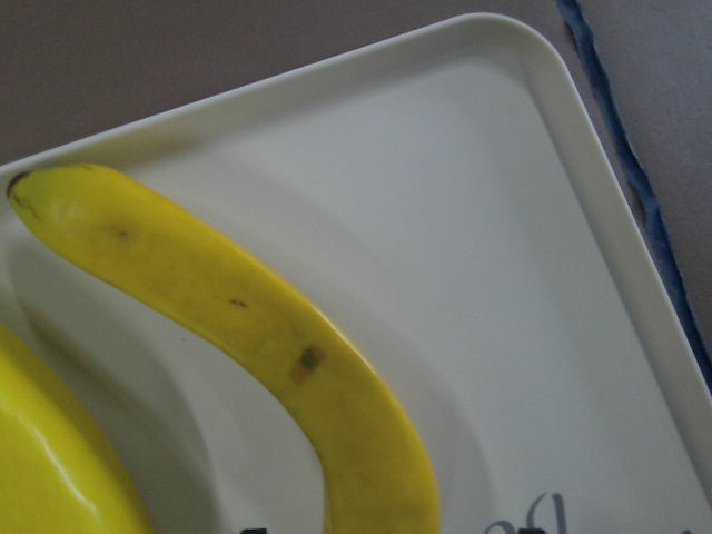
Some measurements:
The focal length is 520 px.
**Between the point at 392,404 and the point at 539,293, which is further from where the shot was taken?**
point at 539,293

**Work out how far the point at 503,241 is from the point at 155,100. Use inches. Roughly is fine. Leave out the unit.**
6

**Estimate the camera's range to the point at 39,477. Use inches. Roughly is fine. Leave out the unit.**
6

